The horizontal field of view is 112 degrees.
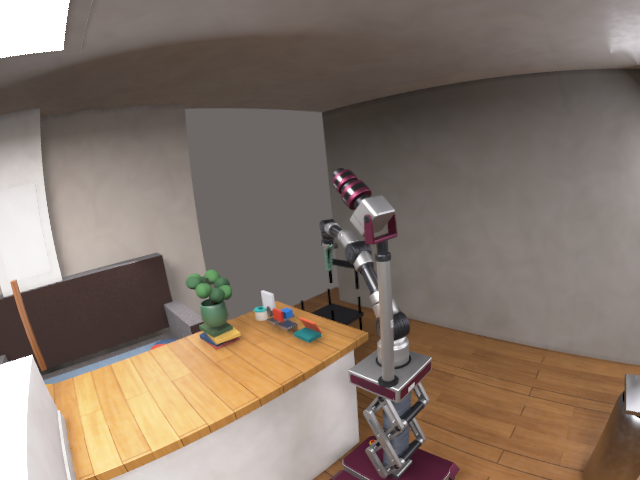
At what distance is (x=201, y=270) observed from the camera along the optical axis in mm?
3145

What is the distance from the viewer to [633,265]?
2007mm

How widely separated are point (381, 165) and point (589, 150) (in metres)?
2.407

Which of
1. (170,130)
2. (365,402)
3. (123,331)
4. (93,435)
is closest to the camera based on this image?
(93,435)

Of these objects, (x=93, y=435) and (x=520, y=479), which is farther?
(x=520, y=479)

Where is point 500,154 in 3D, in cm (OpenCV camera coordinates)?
(178.4, -84.5, 281.8)

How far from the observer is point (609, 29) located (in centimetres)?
113.3

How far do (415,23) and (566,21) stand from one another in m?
0.949

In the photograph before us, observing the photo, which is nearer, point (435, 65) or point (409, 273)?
point (435, 65)

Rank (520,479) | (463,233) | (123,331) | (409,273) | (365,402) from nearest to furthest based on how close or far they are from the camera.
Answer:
(520,479), (123,331), (365,402), (463,233), (409,273)

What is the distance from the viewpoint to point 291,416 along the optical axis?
64.08 inches

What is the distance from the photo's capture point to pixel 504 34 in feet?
5.206

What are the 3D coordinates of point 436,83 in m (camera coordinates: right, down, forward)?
(1.213, -1.630, 2.990)

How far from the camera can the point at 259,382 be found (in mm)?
1511

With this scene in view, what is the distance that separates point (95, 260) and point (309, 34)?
2.463 meters

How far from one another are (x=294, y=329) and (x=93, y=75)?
2142mm

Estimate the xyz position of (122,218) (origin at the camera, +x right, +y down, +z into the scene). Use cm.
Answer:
(-175.8, -19.1, 254.2)

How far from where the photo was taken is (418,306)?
12.909 ft

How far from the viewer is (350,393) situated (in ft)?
6.497

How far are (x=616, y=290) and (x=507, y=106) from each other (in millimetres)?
2080

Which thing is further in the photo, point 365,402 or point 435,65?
point 365,402

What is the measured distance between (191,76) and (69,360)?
2.458m

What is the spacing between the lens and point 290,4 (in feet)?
4.205
